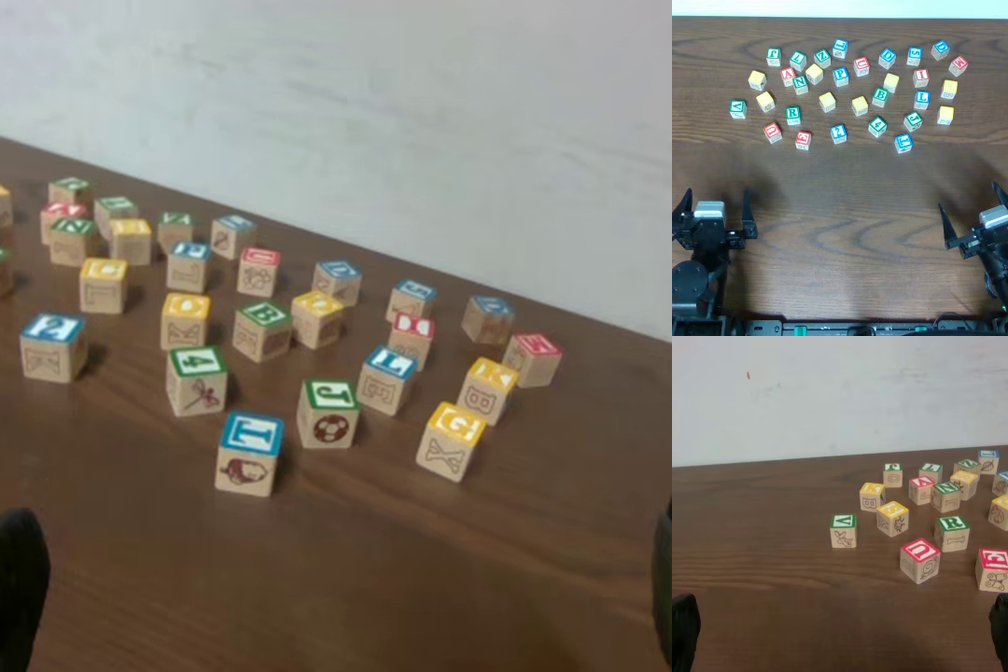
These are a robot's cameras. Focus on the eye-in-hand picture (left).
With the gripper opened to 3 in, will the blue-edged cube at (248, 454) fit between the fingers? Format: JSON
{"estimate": true}
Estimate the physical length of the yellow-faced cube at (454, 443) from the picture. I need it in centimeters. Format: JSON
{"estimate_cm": 4.3}
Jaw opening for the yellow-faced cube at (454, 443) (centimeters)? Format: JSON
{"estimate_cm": 3.0}
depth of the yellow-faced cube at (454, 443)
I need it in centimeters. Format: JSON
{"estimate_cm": 35.5}
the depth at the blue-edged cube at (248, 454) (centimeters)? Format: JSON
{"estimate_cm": 31.0}
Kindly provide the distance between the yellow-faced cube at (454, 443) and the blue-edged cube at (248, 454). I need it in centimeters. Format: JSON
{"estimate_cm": 12.2}
